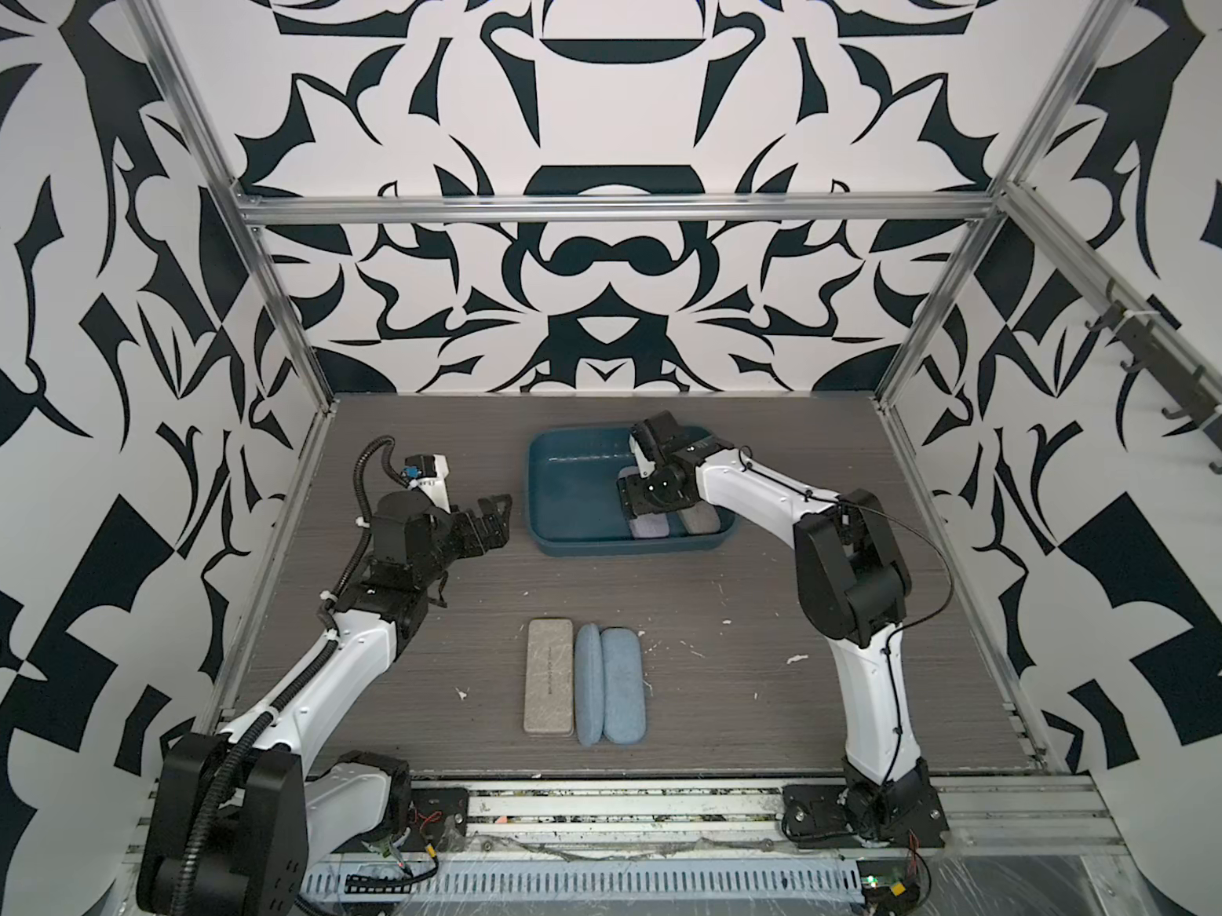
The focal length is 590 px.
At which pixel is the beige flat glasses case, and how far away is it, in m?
(548, 676), 0.839 m
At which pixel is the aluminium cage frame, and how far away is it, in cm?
(720, 202), 97.3 cm
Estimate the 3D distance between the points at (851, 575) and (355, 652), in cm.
47.2
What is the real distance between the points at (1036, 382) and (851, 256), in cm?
35.3
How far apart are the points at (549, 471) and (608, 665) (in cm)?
37.9
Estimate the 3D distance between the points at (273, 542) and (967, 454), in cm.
122.8
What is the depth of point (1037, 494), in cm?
87.7
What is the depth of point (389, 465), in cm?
70.7
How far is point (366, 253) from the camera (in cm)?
101.8
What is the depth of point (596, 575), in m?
0.982
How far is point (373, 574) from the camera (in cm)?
65.6
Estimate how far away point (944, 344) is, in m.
1.098
